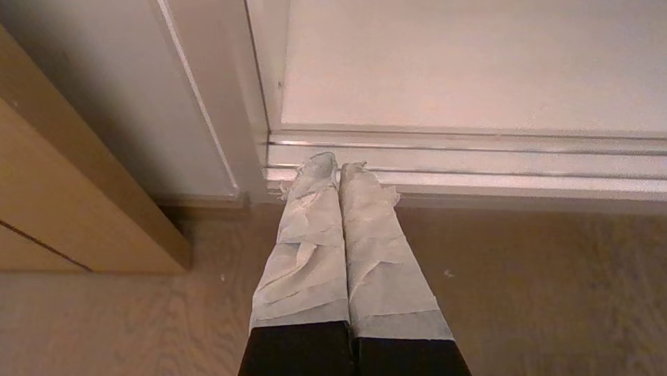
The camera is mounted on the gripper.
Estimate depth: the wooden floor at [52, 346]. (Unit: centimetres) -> I'd say 66.0 cm.
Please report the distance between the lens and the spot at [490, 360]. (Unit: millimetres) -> Estimated at 682 mm.
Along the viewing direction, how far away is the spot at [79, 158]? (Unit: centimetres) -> Roughly 36.9 cm.
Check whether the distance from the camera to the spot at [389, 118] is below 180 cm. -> Yes
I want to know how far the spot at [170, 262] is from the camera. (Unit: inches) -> It's roughly 25.1 in from the lens.
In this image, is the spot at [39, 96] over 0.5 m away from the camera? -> No
